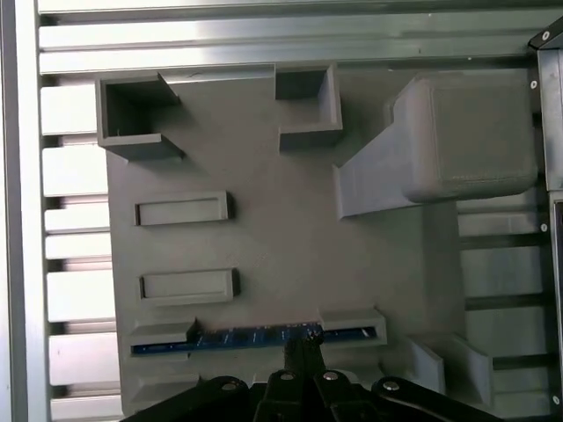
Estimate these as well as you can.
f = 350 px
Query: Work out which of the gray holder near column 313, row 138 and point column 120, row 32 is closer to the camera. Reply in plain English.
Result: The nearer one is the gray holder near column 313, row 138.
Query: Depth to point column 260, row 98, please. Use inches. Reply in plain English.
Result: It's 8.5 inches away.
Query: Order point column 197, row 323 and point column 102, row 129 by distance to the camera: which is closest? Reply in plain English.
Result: Point column 102, row 129, by the look of it.
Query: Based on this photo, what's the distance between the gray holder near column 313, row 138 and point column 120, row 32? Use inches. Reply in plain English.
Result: About 5.8 inches apart.
